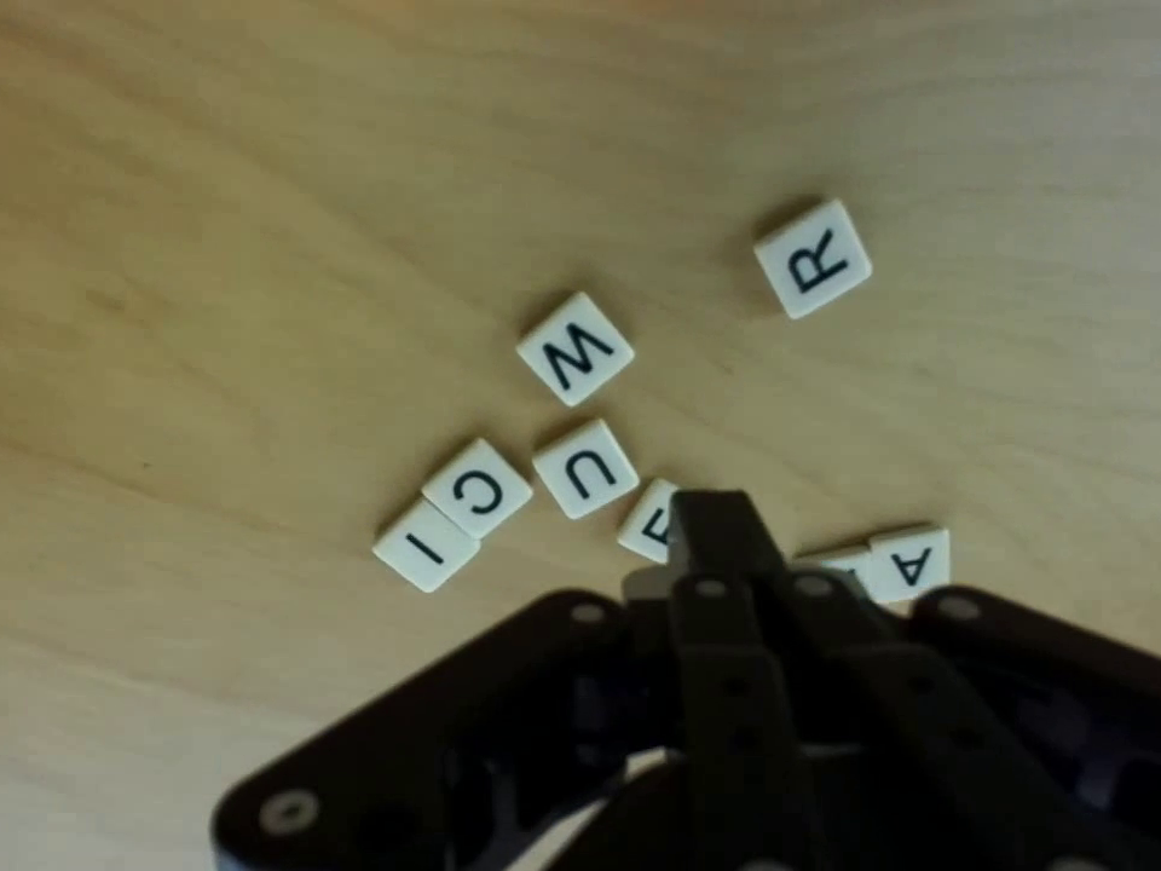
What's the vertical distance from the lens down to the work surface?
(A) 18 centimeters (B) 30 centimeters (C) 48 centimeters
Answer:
A
